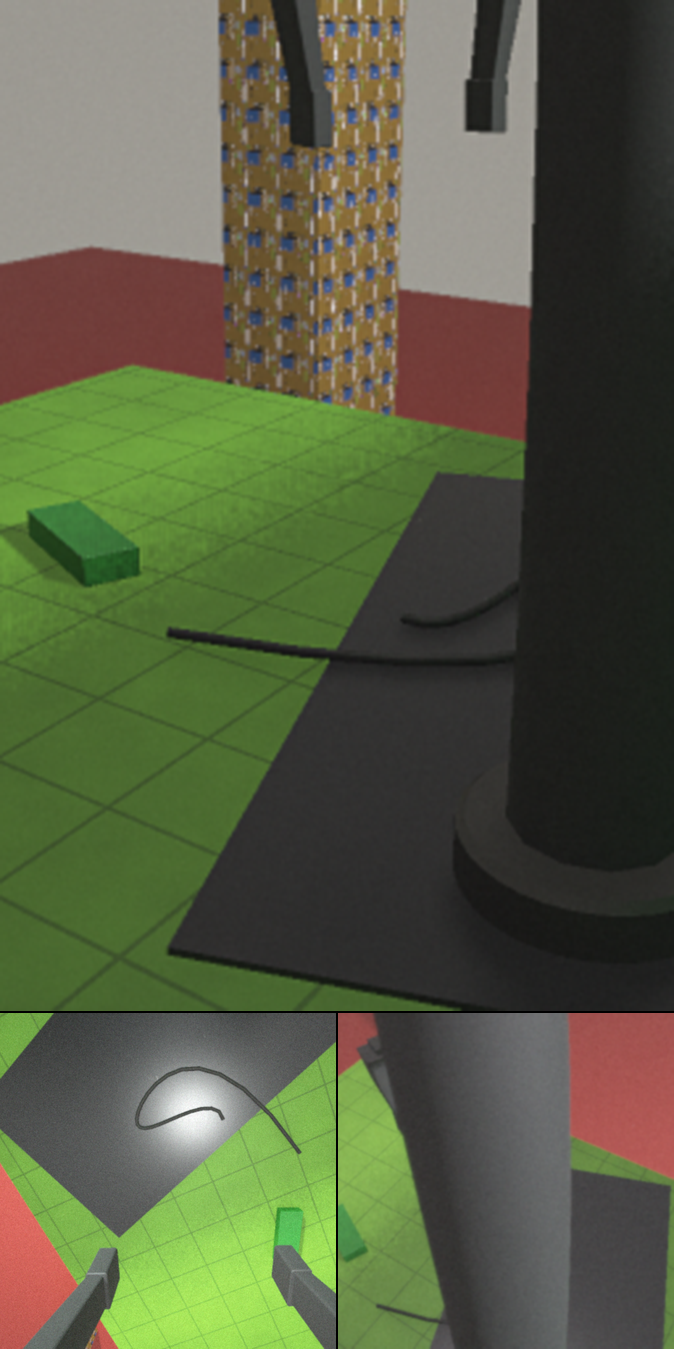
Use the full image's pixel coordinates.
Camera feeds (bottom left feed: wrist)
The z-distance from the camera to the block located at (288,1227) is 13.8 inches.
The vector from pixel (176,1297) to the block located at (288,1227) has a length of 7.7 inches.
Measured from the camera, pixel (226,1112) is 13.0 inches away.
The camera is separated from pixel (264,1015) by 11.8 inches.
